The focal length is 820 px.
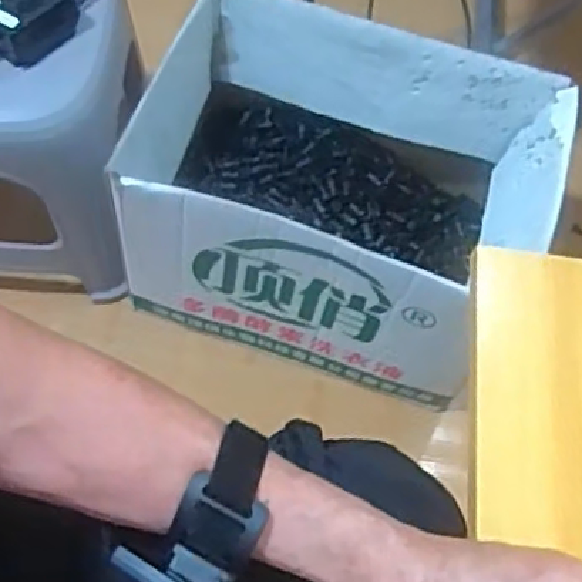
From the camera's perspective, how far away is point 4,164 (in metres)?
0.770

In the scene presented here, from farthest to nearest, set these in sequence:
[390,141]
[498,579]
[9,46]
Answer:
[390,141]
[9,46]
[498,579]

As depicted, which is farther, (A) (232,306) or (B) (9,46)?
(A) (232,306)

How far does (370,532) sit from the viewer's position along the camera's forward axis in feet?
1.137

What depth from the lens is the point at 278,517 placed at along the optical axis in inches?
13.76

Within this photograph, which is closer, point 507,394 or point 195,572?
point 195,572

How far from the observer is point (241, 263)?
808 millimetres

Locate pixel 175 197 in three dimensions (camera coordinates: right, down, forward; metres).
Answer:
(-0.106, -0.086, 0.747)

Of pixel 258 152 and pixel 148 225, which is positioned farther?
pixel 258 152

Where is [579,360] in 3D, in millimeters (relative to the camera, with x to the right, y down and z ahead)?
(155, 37, 458)

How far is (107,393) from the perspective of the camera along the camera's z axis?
35.0cm

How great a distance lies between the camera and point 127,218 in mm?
791

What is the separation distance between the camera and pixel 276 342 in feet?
3.043

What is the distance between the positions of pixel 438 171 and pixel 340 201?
153 mm

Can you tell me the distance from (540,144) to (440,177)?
0.651 feet

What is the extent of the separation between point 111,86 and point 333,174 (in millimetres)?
279

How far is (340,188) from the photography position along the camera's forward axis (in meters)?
0.950

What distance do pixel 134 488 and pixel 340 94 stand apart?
2.178ft

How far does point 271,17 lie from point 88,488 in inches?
25.36

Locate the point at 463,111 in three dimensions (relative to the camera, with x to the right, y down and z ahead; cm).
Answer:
(18.5, -19.3, 89.6)

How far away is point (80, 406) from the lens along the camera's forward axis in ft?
1.136

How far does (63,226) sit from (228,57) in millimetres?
271

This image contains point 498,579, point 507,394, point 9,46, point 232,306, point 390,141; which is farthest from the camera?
point 390,141
